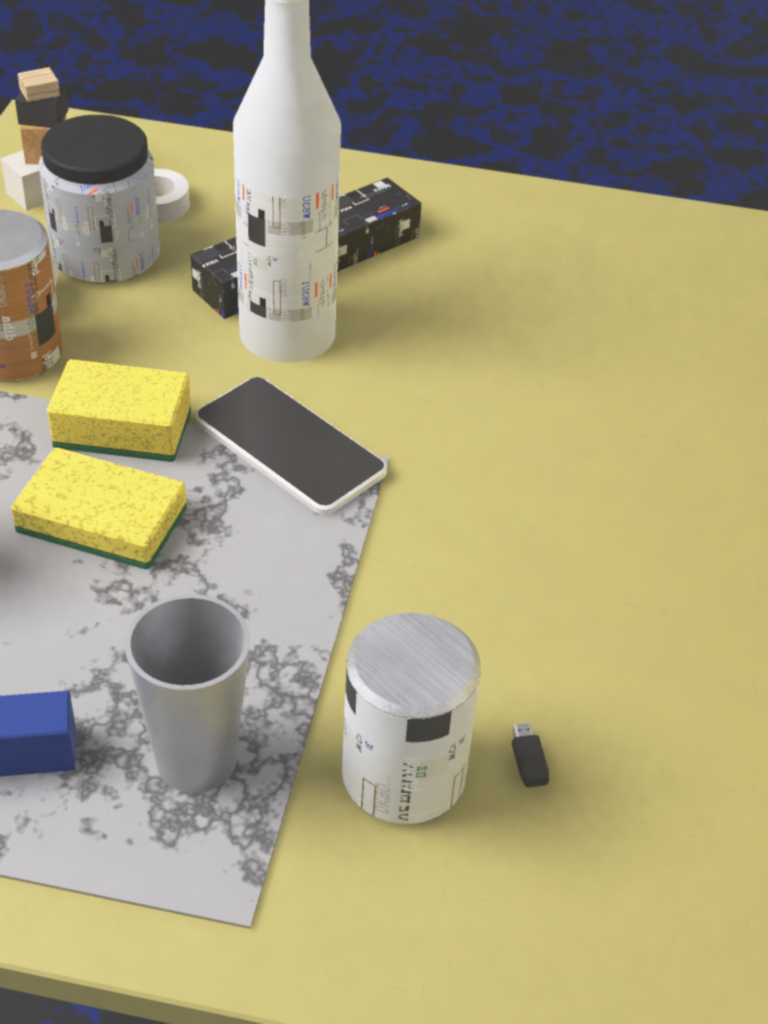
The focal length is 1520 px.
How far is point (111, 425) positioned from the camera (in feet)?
3.506

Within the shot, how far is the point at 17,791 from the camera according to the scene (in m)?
0.886

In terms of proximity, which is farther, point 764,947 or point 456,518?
point 456,518

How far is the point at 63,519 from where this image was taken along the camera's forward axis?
3.307 feet

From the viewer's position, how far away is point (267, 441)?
3.596ft

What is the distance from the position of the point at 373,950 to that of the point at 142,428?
416 millimetres

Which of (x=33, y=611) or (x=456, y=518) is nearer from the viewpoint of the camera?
(x=33, y=611)

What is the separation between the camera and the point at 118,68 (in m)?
3.152

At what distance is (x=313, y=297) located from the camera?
1140mm

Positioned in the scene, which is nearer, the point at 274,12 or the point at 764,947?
the point at 764,947

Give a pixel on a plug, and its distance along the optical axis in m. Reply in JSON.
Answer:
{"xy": [529, 756], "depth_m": 0.911}

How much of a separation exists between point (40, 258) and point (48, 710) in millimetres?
366

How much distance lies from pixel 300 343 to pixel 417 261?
0.167 m

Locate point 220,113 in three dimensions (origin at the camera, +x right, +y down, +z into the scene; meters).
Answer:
(-0.328, -0.800, 3.045)

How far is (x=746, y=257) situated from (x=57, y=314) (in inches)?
23.00

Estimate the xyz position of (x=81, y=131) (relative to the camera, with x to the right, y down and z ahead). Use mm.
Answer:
(-238, -300, 1196)

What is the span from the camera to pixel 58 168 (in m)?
1.166

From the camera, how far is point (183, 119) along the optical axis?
302.2cm

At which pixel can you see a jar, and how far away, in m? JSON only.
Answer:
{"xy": [99, 198], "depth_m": 1.173}
